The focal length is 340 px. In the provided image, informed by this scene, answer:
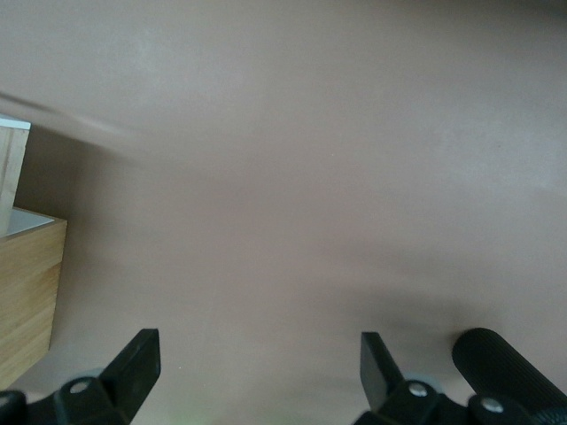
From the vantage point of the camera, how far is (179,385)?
63.3cm

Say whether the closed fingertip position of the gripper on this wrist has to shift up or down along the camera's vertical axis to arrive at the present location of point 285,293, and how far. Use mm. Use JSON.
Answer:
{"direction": "down", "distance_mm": 78}

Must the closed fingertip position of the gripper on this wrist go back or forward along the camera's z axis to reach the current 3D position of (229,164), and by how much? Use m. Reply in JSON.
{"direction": "forward", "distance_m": 0.383}

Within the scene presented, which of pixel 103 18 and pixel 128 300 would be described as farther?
pixel 128 300

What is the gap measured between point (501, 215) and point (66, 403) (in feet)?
2.049

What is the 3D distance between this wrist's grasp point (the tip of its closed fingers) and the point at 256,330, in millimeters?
469

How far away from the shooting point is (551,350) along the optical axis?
0.611m

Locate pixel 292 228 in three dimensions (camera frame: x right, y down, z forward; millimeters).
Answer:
(12, 25, 567)

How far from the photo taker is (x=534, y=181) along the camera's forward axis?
1.792ft

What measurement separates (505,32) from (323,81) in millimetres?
276

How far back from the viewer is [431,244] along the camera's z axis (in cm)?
57.1

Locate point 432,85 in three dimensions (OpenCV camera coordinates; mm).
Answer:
(223, -195, 517)

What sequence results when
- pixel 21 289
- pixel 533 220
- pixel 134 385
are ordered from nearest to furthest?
pixel 134 385, pixel 21 289, pixel 533 220

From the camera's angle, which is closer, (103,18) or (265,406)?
(103,18)

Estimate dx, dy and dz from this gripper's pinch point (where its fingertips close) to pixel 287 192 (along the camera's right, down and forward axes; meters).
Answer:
(0.014, -0.094, 0.391)

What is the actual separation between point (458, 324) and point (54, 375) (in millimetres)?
743

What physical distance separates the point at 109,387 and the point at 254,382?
0.576 meters

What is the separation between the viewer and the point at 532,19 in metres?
0.497

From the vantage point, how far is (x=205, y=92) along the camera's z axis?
524mm

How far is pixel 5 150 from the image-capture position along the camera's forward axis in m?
0.412

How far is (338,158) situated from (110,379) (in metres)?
0.474

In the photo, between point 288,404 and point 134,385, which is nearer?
point 134,385

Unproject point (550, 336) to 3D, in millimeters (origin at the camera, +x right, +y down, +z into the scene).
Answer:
(472, 219, 605)

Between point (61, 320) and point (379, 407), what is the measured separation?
675 mm

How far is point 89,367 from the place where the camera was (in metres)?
0.627

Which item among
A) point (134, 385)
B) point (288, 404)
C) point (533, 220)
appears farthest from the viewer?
point (288, 404)

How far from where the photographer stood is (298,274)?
0.584m
